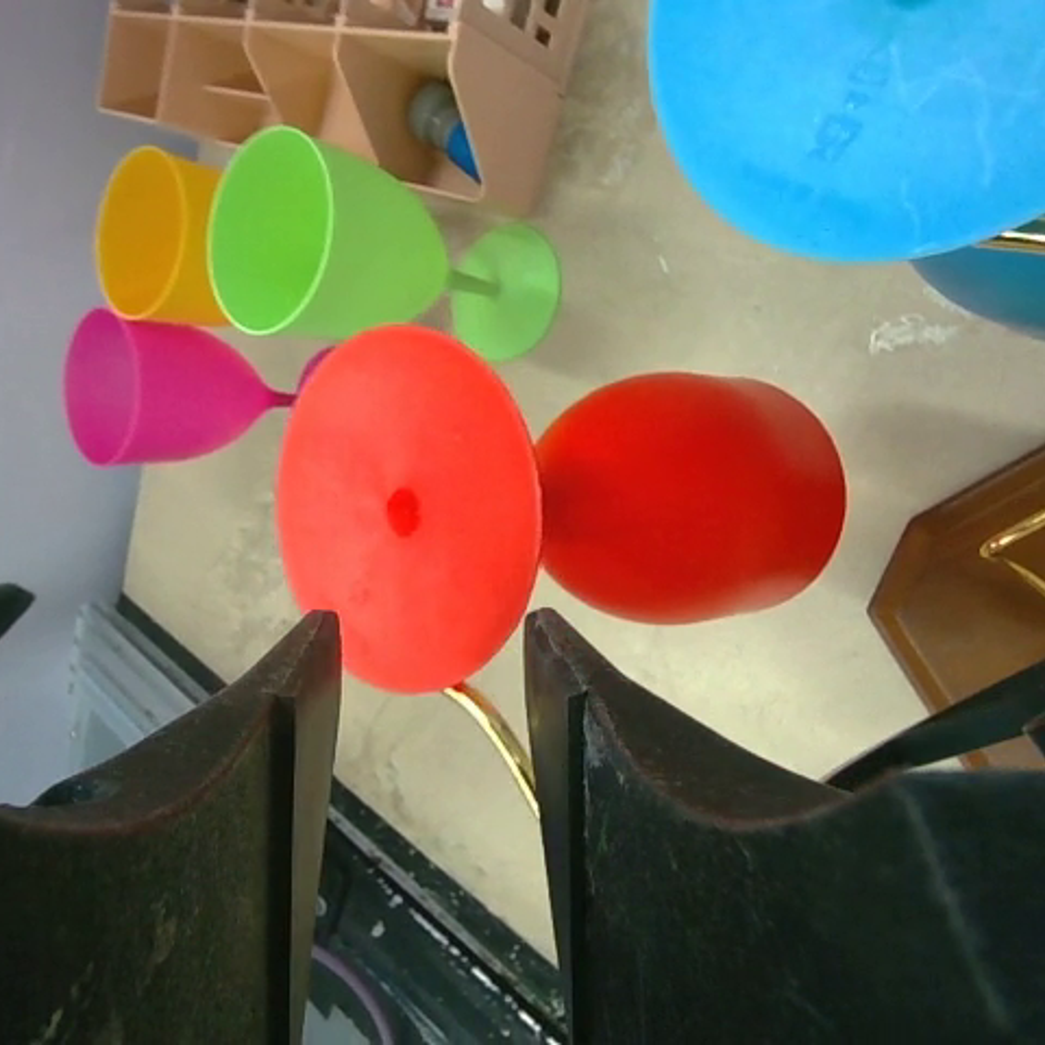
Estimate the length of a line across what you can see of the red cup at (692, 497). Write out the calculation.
True span ~ 7.1 cm
Opposite edges: (685, 374), (700, 620)
Span in the image = sqrt((700 - 685)**2 + (620 - 374)**2) = 246 px
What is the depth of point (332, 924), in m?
0.598
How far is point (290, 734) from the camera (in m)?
0.096
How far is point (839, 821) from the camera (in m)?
0.040
